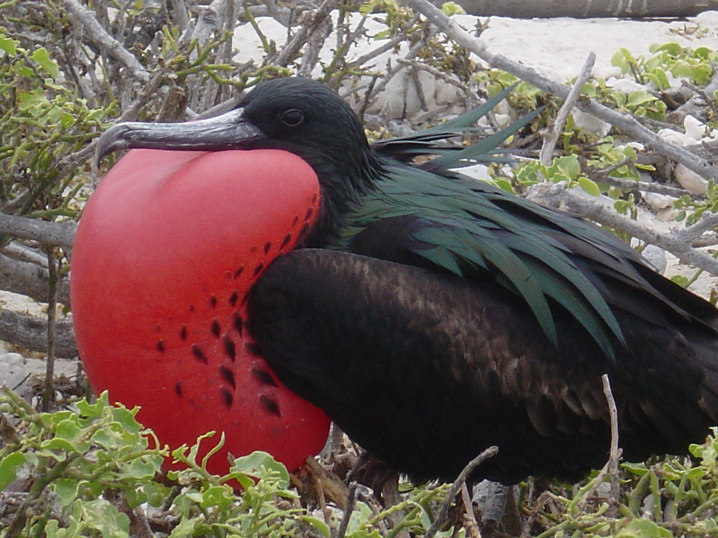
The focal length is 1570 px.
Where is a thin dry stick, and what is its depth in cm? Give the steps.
Position in the image: (51, 331)
Edge pixels: (46, 411), (52, 247)
Span in pixels = sqrt((52 - 46)^2 + (411 - 247)^2) = 164 px
True span ≈ 12.5 cm
Distance = focal length * true span / span in pixels = 1570 * 12.5 / 164 = 119.7 cm
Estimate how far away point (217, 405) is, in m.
0.993
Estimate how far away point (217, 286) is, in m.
0.984
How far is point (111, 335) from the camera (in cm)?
97.6
